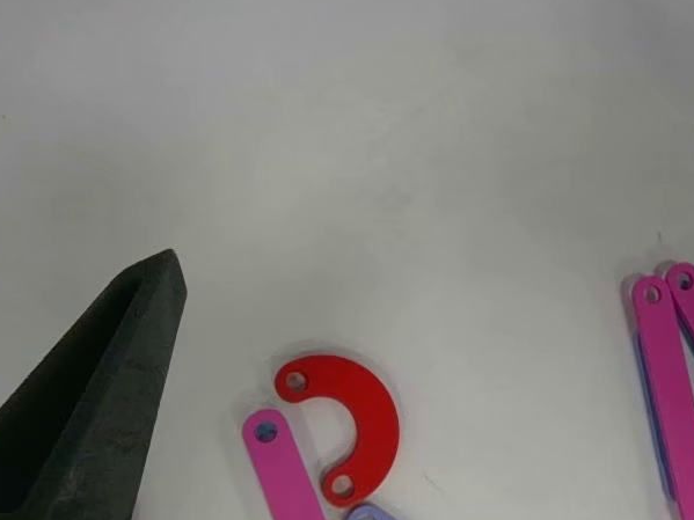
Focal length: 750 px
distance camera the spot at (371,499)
It's 32.9 centimetres away.
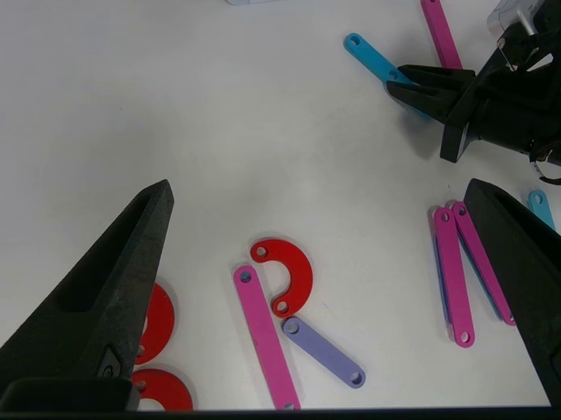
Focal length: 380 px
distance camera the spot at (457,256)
It's 35.2 centimetres away.
